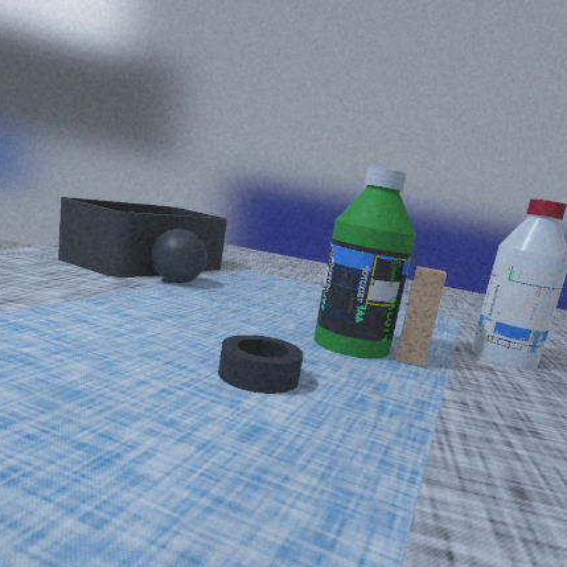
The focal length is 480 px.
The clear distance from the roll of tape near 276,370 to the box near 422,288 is 0.10 metres.
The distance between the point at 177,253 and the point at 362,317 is 0.22 metres.
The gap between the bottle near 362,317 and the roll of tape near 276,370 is 0.07 metres.
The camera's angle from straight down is 80 deg.
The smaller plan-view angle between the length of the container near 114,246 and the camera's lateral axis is 60 deg.
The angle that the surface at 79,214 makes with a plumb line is 0 deg.
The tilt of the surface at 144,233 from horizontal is 90 deg.
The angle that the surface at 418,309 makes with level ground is 90 deg.
